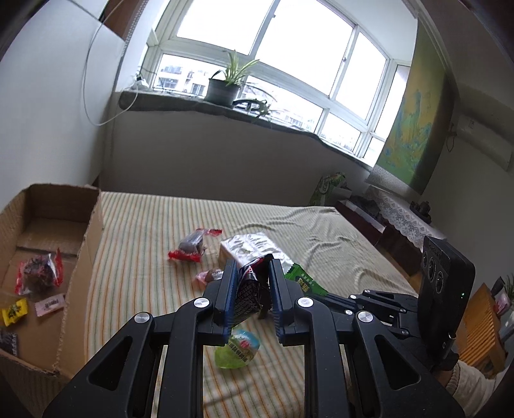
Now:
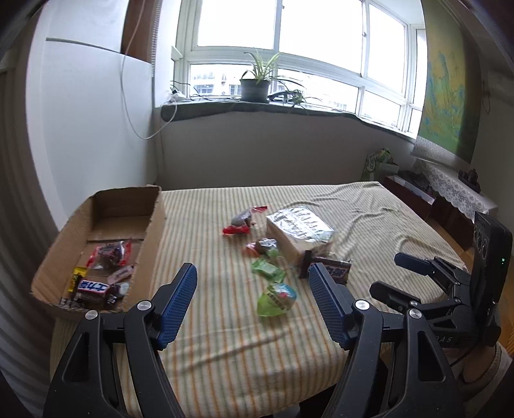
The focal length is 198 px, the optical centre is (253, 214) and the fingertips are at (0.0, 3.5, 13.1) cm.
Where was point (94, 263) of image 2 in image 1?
[22, 287]
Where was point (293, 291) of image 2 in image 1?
[255, 338]
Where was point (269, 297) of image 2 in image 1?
[228, 347]
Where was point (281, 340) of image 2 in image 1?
[246, 393]
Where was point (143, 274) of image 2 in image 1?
[76, 307]
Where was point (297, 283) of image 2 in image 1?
[257, 326]
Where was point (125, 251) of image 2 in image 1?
[56, 269]
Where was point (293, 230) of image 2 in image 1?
[250, 261]
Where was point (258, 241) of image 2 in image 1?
[210, 272]
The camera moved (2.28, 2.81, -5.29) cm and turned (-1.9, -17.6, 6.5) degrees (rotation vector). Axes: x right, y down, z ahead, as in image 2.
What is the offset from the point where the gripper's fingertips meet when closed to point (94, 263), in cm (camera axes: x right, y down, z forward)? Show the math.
Match in image 1: (22, 287)
Lens distortion: too large to triangulate
Estimated depth ≈ 22.4 cm
Right of the camera ≈ -24.4 cm
Down from the camera ≈ 7.6 cm
From the fingertips = (right, down, depth) - fingertips = (-24.4, 7.6, 22.4) - (0.0, 3.5, 13.1) = (-24.4, 4.1, 9.3) cm
Would the fingertips close on that exact spot? no
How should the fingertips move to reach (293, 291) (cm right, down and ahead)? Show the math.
Match in image 1: (255, 338)
Lens distortion: too large to triangulate
Estimated depth ≈ 22.4 cm
Right of the camera ≈ 4.9 cm
Down from the camera ≈ 9.3 cm
From the fingertips = (right, down, depth) - fingertips = (4.9, 9.3, 22.4) - (0.0, 3.5, 13.1) = (4.9, 5.8, 9.3) cm
Would the fingertips close on that exact spot? no
